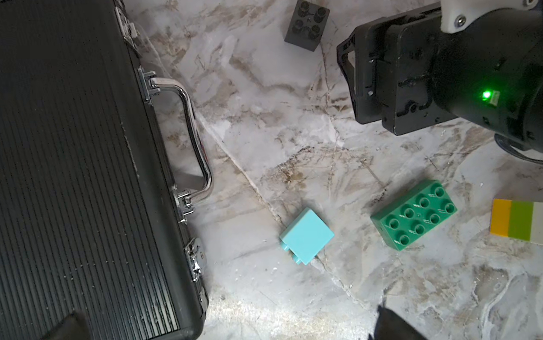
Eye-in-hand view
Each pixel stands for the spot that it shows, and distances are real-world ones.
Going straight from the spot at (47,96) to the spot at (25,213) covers 3.4 in.
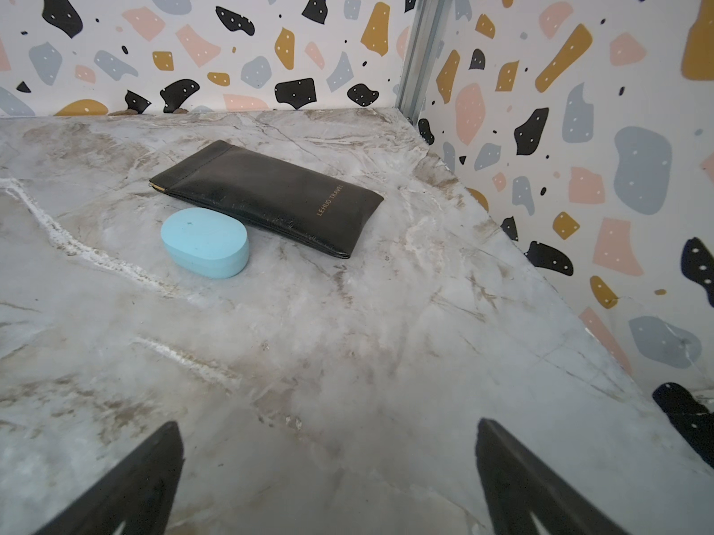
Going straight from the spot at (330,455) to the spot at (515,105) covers 13.7 in.
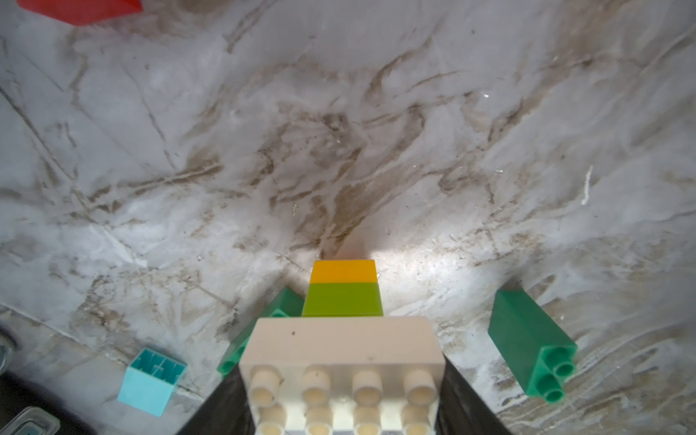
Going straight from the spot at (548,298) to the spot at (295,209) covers 6.0 in.
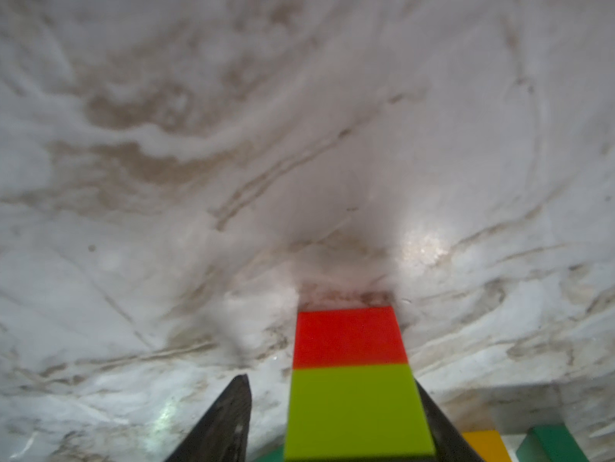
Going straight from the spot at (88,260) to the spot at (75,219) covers 0.5 in.
